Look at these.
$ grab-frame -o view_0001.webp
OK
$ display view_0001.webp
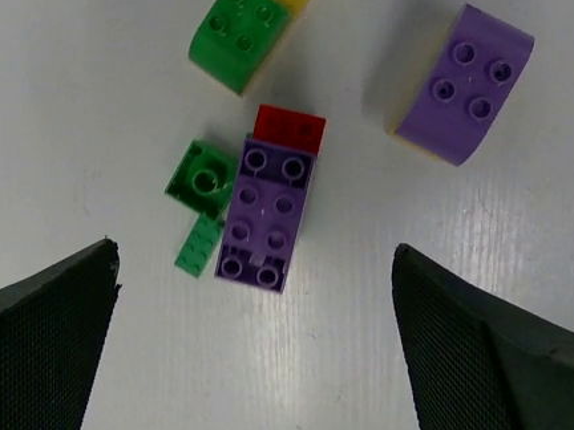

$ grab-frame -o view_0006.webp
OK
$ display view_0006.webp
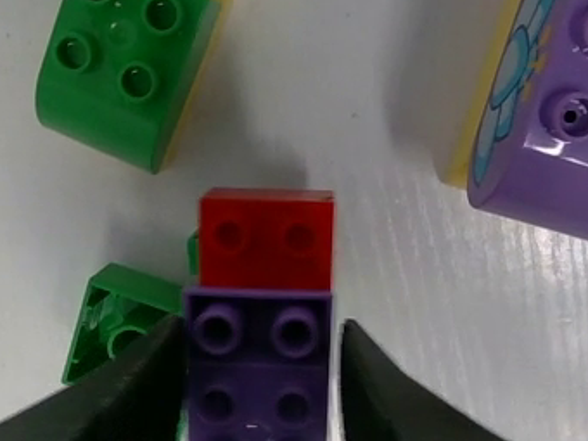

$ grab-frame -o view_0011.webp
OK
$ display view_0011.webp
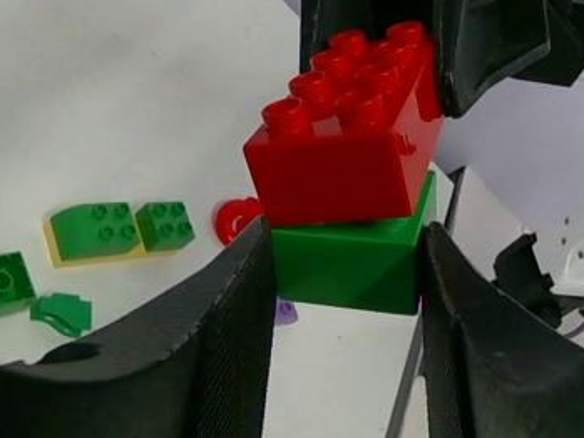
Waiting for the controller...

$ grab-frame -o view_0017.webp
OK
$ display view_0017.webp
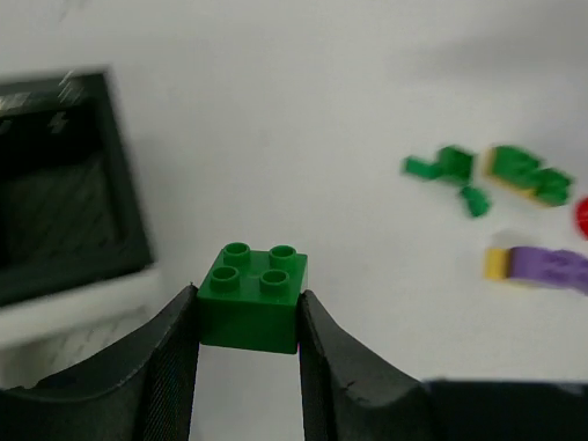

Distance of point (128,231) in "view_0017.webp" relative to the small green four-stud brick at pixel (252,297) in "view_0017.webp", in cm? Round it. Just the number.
12
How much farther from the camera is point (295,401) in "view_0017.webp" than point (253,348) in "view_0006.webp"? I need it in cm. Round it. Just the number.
25
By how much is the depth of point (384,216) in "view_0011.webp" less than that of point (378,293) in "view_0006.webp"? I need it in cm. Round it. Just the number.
7
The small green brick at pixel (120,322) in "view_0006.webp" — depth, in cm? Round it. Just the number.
18
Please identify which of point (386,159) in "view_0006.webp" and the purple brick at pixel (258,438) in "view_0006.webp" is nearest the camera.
purple brick at pixel (258,438) in "view_0006.webp"
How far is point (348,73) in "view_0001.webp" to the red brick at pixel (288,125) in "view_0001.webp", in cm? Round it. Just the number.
5
